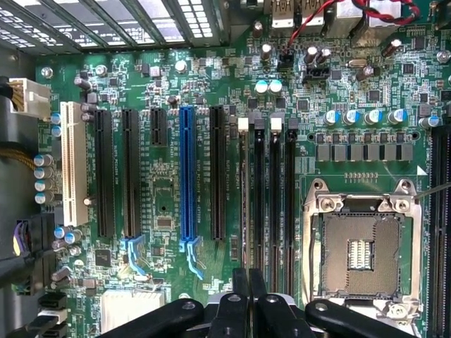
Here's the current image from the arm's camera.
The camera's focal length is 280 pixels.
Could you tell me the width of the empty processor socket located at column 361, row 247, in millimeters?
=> About 49 mm across.
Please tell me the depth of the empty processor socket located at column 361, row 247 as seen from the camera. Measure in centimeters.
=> Roughly 18.6 cm.
